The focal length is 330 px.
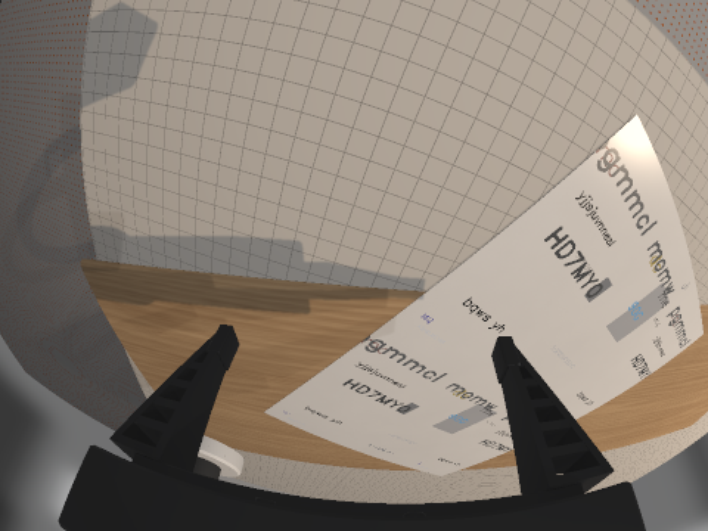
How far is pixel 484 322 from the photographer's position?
15.4 centimetres

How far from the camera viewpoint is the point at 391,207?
4.92 inches

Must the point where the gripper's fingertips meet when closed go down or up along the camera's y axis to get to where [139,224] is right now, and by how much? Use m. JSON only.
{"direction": "up", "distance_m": 0.051}

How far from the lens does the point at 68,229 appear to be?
4.272 ft

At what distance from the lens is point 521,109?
3.75 inches

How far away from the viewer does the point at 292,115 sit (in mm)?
108

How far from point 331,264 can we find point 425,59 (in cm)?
9.2

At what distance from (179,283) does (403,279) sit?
0.121 m

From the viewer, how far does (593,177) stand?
0.339 feet

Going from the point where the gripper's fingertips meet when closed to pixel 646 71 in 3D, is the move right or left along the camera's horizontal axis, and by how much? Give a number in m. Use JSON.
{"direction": "right", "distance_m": 0.108}

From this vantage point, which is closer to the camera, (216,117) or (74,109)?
(216,117)

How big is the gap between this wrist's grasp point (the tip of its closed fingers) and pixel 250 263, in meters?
0.066

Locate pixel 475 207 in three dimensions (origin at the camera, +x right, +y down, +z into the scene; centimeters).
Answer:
(4.7, -2.3, 12.0)

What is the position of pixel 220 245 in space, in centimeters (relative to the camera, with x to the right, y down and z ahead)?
(-6.3, -0.9, 14.5)

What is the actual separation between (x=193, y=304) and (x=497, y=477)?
368mm

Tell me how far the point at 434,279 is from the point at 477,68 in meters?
0.090

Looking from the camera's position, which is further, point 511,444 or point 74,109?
point 74,109

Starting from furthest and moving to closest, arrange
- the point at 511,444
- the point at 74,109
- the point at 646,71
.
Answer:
the point at 74,109 → the point at 511,444 → the point at 646,71

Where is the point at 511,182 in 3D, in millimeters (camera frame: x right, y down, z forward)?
(59, -32, 112)

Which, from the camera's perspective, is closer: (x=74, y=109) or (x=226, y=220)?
(x=226, y=220)

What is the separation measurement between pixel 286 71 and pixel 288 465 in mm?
364

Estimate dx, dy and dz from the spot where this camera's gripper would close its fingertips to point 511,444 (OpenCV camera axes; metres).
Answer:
(0.137, 0.136, 0.121)

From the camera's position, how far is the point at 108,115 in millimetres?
111

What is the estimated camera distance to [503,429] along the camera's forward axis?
224 millimetres

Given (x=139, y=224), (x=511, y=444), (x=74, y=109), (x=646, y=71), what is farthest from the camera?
(x=74, y=109)

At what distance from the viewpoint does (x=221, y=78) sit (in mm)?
101

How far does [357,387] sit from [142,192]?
0.166 metres
